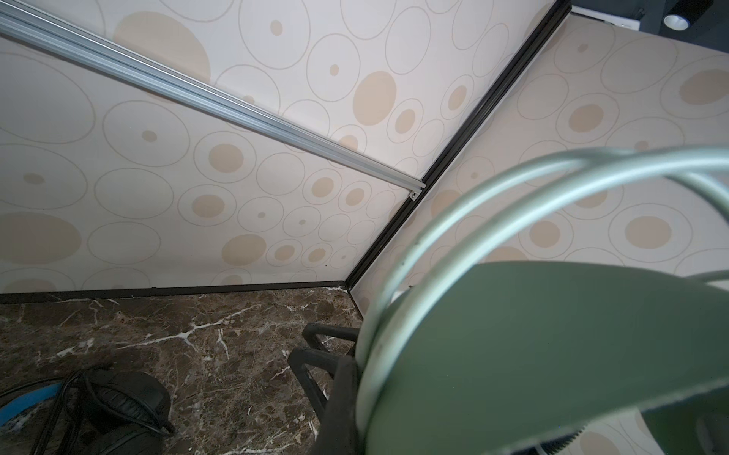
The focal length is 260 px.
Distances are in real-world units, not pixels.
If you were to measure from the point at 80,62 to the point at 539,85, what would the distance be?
0.844 meters

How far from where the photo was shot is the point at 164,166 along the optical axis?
434 millimetres

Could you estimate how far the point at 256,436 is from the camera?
46.8 cm

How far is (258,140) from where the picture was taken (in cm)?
48.0

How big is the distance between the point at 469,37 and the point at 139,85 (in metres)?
0.609

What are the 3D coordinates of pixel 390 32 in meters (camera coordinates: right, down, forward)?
(0.052, -0.331, 0.461)

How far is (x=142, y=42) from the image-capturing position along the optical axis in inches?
12.74

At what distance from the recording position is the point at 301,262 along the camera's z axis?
2.592 ft

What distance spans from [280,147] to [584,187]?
1.704 feet

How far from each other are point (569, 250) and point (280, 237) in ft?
2.232

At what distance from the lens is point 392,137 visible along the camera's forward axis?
0.629 metres

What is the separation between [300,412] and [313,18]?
0.688 metres

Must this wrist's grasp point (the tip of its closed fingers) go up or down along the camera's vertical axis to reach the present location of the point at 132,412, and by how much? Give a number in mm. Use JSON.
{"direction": "down", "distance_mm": 181}

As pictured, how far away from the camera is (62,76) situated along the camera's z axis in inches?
12.27

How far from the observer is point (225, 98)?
38.0 cm

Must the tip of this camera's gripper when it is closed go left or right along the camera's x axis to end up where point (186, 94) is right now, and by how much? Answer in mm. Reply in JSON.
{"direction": "left", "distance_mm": 244}

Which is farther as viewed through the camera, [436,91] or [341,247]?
[341,247]

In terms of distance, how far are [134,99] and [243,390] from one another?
1.656 ft

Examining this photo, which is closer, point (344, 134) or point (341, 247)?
point (344, 134)

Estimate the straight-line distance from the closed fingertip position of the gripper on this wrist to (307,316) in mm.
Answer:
682

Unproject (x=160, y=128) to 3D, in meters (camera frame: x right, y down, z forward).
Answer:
(-0.312, -0.144, 0.396)

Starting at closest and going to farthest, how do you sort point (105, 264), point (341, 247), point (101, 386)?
point (101, 386) → point (105, 264) → point (341, 247)

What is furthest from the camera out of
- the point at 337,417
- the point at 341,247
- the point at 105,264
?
the point at 341,247

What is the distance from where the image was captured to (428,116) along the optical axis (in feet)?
2.109

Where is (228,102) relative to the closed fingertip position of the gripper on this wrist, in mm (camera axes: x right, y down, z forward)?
(-200, -228, 290)

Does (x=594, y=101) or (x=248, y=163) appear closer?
(x=248, y=163)

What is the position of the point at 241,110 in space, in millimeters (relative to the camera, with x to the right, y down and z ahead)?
(-188, -172, 399)
